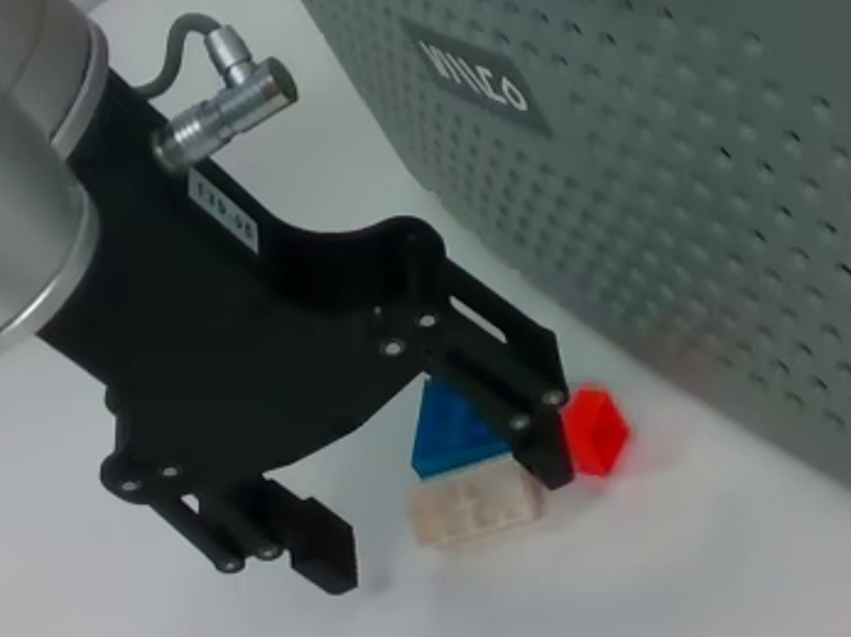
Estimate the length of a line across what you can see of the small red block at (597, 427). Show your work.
Real span ≈ 2.1 cm
Edges: (597, 388), (597, 474)
Apparent span = 474 − 388 = 86 px
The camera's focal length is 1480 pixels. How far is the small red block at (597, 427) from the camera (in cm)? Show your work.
Distance from the camera = focal length × real span ÷ apparent span = 1480 × 2.1 ÷ 86 = 36.1 cm
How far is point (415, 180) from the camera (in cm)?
50.3
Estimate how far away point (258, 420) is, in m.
0.306
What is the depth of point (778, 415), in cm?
32.4
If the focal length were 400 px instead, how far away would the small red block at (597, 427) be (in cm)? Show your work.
Distance from the camera = focal length × real span ÷ apparent span = 400 × 2.1 ÷ 86 = 9.8 cm
